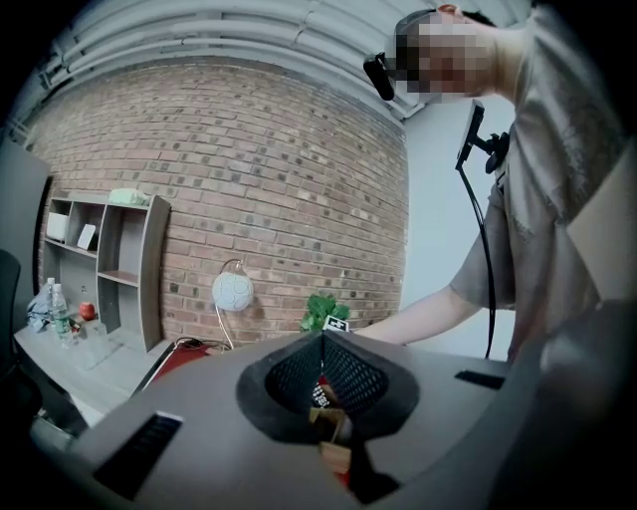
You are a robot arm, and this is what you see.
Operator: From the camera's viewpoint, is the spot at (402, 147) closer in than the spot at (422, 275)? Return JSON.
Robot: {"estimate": false}
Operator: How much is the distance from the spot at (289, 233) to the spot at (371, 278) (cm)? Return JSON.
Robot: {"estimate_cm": 56.5}
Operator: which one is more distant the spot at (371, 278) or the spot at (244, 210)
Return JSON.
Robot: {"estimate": "spot at (371, 278)"}
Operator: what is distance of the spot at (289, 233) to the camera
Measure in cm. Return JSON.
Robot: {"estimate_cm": 69.6}
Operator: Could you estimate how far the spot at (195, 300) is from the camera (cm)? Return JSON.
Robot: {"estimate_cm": 53.2}
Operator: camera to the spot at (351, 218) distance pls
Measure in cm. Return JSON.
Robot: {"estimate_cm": 83.4}
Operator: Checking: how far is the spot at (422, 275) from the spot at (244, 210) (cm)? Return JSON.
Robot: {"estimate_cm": 112.7}
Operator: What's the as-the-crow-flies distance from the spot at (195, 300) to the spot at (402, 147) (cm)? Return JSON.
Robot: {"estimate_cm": 179.9}
